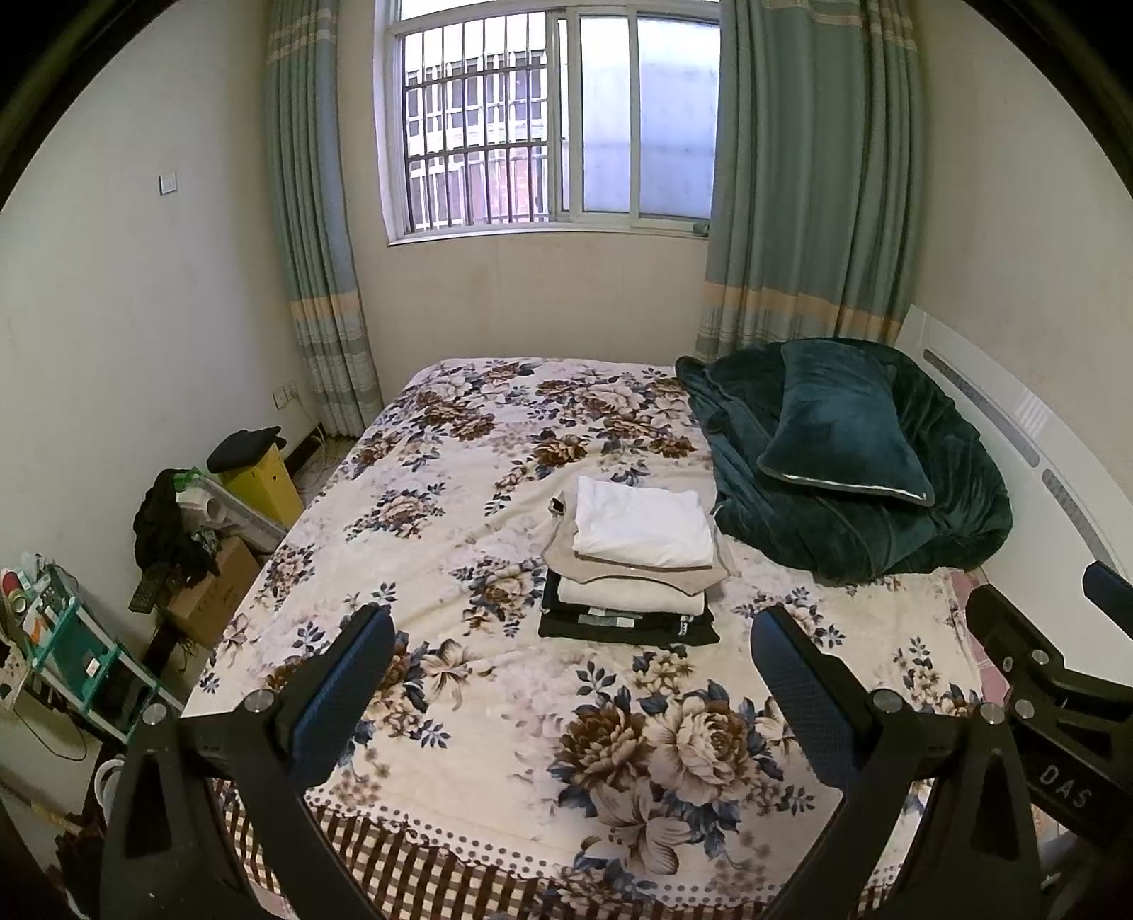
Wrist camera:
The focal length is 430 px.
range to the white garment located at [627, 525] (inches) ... 28
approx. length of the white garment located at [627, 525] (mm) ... 236
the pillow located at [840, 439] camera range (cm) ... 81
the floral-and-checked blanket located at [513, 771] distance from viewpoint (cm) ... 54
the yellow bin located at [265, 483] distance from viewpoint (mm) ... 1367
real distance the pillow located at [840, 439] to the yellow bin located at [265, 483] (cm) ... 184
